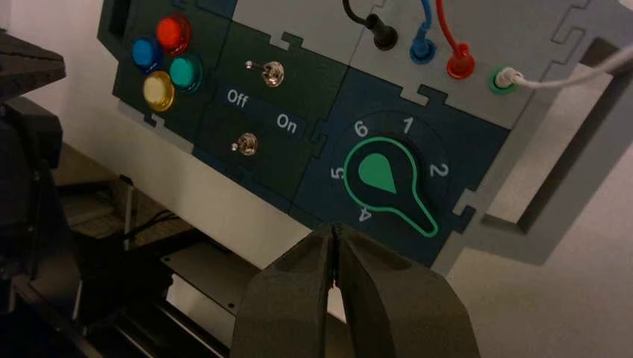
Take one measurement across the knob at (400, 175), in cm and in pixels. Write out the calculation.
Actual size: about 3.6 cm
Edges: (384, 211), (412, 152)
Apparent size = sqrt((412 - 384)^2 + (211 - 152)^2) = 65 px
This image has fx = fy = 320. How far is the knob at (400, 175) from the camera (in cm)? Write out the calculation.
Distance = focal length * actual size / apparent size = 320 * 3.6 / 65 = 17.7 cm
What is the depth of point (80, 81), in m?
0.44
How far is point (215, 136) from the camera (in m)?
0.25
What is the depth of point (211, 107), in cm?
24.8
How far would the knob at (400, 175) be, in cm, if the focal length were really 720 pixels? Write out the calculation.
Distance = focal length * actual size / apparent size = 720 * 3.6 / 65 = 39.9 cm
